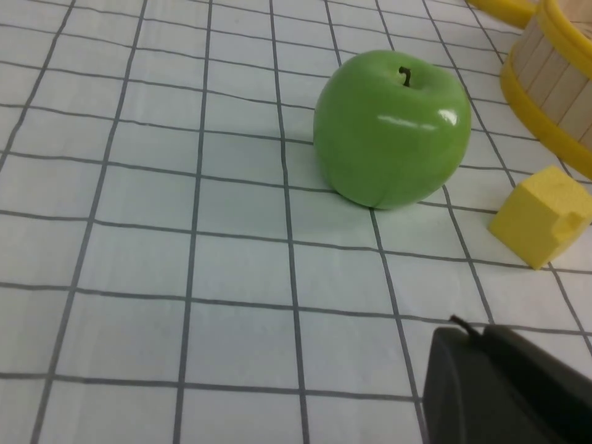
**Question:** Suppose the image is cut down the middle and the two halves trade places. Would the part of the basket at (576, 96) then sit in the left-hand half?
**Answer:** yes

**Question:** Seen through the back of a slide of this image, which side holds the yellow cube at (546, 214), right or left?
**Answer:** left

